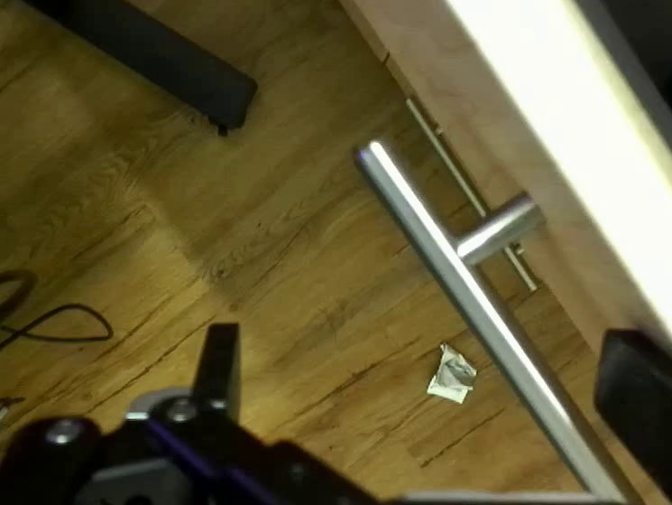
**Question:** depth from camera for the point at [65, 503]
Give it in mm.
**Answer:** 90 millimeters or so.

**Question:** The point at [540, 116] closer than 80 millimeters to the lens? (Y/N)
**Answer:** N.

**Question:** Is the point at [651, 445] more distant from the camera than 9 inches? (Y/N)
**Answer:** N.

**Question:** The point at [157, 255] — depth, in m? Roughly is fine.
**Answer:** 0.92 meters.

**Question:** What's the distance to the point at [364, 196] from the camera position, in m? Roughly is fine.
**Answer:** About 0.91 meters from the camera.

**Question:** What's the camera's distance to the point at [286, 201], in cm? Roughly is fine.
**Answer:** I'd estimate 91 centimeters.

